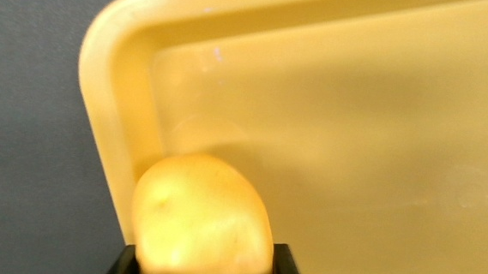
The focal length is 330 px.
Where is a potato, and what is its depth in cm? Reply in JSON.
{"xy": [201, 213], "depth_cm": 12.8}
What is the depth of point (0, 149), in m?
0.186
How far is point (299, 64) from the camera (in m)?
0.172
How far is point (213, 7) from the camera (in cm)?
14.3
